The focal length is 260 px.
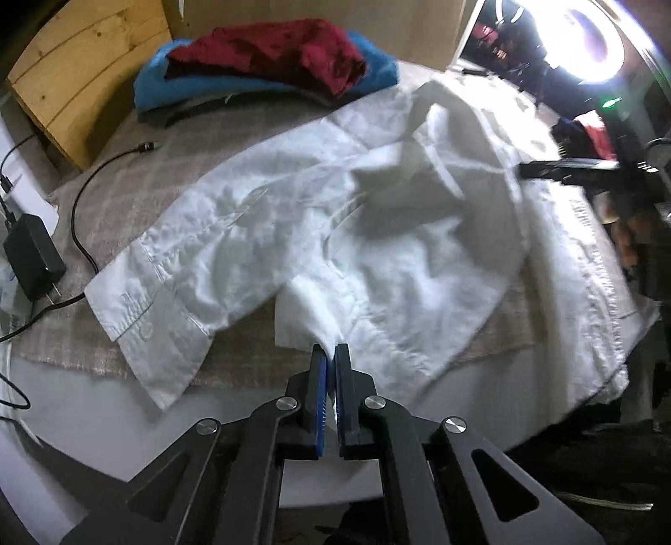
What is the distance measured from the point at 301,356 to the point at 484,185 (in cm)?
19.9

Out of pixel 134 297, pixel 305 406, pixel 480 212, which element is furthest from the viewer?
pixel 480 212

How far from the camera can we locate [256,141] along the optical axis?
0.633ft

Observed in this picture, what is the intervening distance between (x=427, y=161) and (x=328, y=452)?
0.700 ft

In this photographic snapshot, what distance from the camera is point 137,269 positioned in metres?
0.134

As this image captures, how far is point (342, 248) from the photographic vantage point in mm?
158

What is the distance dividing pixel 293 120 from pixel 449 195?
0.159 m

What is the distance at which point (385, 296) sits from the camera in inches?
5.90

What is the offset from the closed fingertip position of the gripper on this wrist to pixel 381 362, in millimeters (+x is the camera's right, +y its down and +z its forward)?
(28, 9, 4)

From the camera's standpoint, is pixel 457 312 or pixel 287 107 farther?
pixel 287 107

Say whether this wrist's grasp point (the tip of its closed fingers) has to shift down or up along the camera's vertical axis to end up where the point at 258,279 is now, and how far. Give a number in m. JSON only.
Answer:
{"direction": "up", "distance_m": 0.037}

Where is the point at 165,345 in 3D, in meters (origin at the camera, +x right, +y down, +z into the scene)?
(-0.095, 0.035, 0.123)

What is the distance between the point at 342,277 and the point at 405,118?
0.205 m

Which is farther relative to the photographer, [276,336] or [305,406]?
[276,336]

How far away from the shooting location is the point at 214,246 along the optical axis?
14.7 cm

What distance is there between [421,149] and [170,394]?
0.825ft

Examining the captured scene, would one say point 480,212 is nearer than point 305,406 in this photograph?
No

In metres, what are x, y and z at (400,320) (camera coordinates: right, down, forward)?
(0.041, 0.021, 0.146)

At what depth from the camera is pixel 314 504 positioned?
10.3 centimetres

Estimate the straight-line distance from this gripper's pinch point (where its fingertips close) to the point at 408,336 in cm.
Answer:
4.7

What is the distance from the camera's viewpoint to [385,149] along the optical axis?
191 mm

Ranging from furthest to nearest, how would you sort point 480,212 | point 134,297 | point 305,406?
point 480,212 → point 134,297 → point 305,406

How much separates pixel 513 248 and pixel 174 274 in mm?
252

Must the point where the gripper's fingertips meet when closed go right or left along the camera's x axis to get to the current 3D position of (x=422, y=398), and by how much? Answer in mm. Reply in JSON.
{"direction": "right", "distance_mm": 53}

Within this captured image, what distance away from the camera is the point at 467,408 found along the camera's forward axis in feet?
0.430

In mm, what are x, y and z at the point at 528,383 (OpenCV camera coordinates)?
(148, 75, 140)

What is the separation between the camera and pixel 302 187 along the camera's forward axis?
16.9cm
